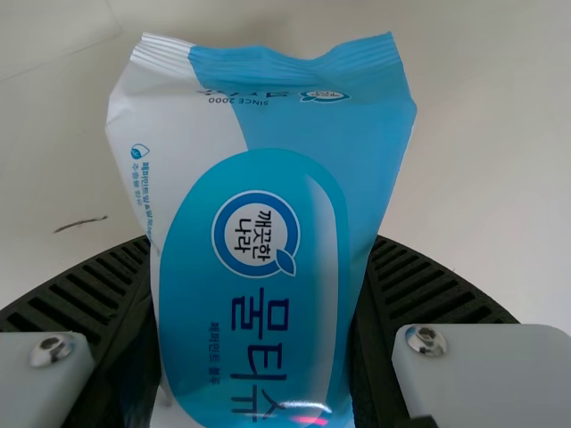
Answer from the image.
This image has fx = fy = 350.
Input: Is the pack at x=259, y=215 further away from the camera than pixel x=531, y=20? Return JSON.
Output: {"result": false}
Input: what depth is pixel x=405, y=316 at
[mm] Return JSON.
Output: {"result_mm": 80}
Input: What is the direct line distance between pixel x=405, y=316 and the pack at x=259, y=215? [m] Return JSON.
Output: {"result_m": 0.041}
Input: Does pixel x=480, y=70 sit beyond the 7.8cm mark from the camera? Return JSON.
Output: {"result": true}
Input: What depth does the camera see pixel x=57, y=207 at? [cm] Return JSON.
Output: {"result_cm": 14.5}
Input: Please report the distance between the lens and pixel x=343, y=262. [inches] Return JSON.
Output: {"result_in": 3.4}
